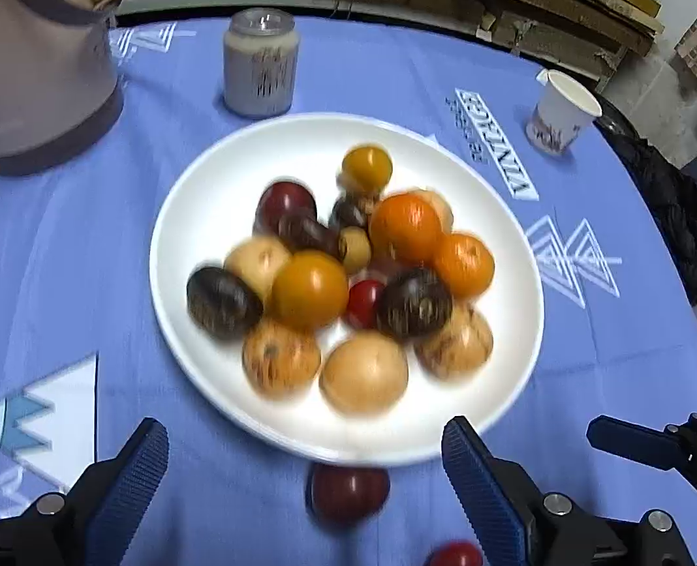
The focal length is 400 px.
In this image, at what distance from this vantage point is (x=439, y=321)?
21.1 cm

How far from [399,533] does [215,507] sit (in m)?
0.105

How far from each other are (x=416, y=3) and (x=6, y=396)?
4.513 ft

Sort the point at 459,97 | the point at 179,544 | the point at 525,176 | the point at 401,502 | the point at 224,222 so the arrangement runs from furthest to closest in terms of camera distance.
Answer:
the point at 459,97 > the point at 525,176 > the point at 224,222 > the point at 401,502 > the point at 179,544

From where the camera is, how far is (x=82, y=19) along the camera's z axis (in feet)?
0.640

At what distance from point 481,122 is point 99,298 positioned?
41.0 cm

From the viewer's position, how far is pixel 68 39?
203 mm

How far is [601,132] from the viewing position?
1126 mm

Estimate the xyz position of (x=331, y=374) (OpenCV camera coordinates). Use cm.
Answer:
(-0.9, 4.8, 20.5)

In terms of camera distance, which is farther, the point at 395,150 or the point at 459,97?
the point at 459,97

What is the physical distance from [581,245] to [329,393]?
11.65 inches

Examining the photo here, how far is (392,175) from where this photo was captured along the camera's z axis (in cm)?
31.6

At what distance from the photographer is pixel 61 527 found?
55mm

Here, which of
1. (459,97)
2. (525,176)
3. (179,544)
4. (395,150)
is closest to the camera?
(179,544)

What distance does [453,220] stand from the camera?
307 millimetres

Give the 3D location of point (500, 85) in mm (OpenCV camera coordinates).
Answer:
(212, -270, 474)

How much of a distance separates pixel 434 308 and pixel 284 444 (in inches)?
4.04

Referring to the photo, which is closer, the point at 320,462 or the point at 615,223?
the point at 320,462

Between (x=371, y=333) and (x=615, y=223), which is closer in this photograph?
(x=371, y=333)

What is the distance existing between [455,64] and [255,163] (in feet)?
1.158

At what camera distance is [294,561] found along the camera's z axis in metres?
0.177

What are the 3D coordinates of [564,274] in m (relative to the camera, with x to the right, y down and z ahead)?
(0.193, -0.011, 0.323)

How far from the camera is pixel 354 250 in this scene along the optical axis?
242 millimetres
